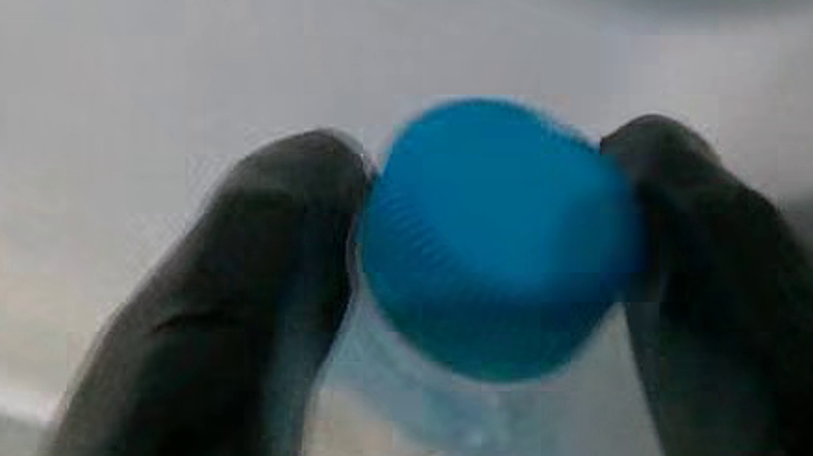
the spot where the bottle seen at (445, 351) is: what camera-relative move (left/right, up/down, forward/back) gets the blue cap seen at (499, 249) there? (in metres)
Left 0.006 metres, down 0.012 metres, forward 0.004 metres
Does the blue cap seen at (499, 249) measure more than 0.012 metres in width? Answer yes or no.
Yes
